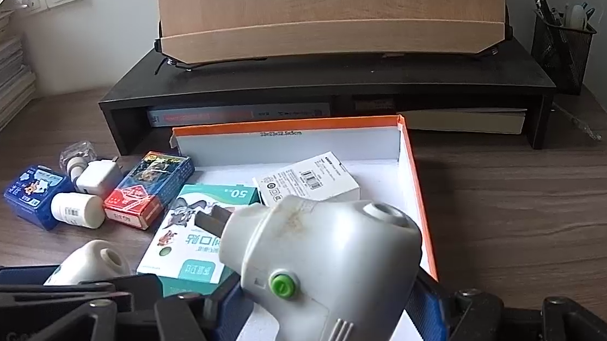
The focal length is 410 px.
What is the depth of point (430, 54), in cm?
41.1
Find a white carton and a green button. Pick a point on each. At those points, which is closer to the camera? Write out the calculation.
White carton: pixel (318, 178), depth ≈ 34.1 cm
Green button: pixel (282, 284), depth ≈ 11.1 cm
Compare the depths: 11.1 < 34.1
Closer: green button
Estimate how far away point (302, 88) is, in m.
0.381
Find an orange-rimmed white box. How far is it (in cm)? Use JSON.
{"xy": [228, 154], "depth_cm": 40.2}
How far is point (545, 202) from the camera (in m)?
0.336
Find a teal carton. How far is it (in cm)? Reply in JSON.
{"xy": [182, 252], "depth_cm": 28.2}
